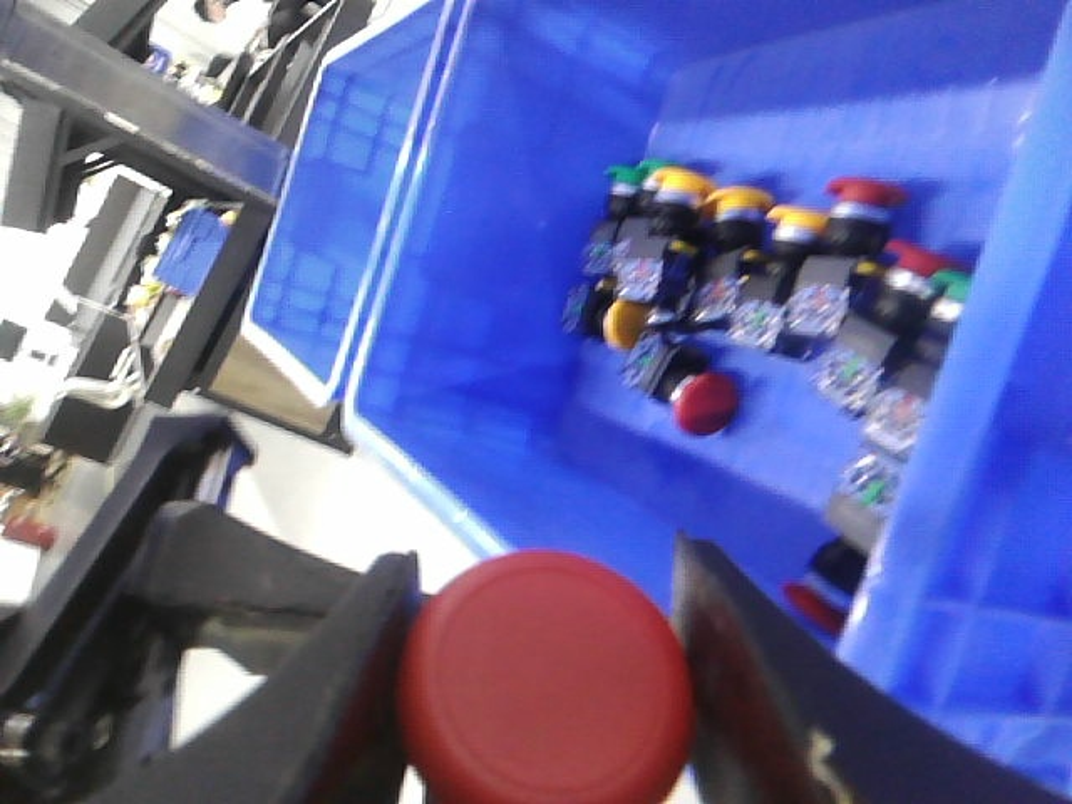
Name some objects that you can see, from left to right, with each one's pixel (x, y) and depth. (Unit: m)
blue plastic bin: [362, 129]; 0.944 m
blue plastic bin: [520, 431]; 0.603 m

